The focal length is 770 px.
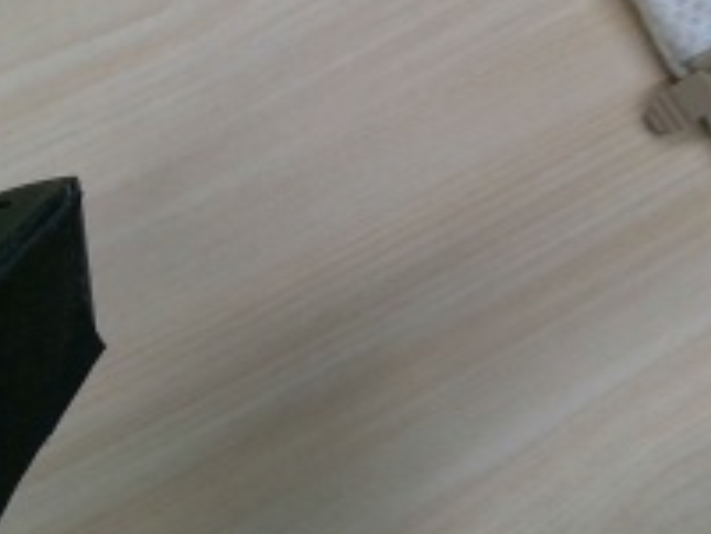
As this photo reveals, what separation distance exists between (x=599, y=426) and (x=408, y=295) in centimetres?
5.0

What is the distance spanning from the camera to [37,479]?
15.3cm

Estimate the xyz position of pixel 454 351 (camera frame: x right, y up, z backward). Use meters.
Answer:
(0.022, -0.018, -0.169)

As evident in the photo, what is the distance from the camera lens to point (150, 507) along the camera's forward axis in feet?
0.51

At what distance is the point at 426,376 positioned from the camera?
0.17 m

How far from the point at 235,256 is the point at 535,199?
70 millimetres

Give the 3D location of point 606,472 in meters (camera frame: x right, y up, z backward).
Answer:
(0.054, -0.044, -0.167)

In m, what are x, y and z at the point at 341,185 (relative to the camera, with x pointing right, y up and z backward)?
(-0.003, 0.019, -0.173)

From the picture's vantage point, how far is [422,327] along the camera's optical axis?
0.553 ft

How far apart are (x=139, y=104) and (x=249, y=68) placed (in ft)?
0.09

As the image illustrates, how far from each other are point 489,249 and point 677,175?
0.05 meters

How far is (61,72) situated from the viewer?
0.17 metres

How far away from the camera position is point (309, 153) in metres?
0.17

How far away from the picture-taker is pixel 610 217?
17.9cm

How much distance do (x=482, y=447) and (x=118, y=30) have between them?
12.4 centimetres

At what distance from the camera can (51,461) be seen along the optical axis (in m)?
0.15

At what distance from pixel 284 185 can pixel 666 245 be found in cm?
9.0

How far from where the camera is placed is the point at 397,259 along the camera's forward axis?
0.17m
